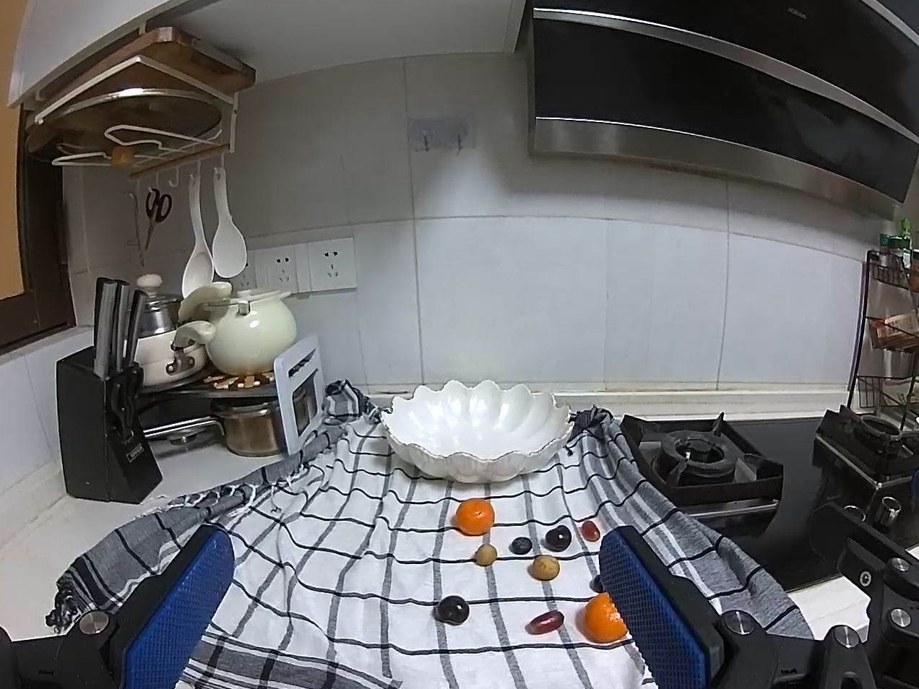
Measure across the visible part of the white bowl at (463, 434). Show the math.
Actual size ~ 27.0 cm
Edge pixels: (387, 431), (568, 431)
Size in the image = 568 - 387 = 181 px
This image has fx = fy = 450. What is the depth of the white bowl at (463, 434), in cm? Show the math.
Depth = focal length * actual size / size in the image = 450 * 27.0 / 181 = 67.1 cm
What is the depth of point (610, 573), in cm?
10.2
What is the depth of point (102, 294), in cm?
44.6
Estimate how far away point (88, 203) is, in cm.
59.5
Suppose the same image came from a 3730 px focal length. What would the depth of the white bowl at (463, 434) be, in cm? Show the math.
Depth = focal length * actual size / size in the image = 3730 * 27.0 / 181 = 556.4 cm
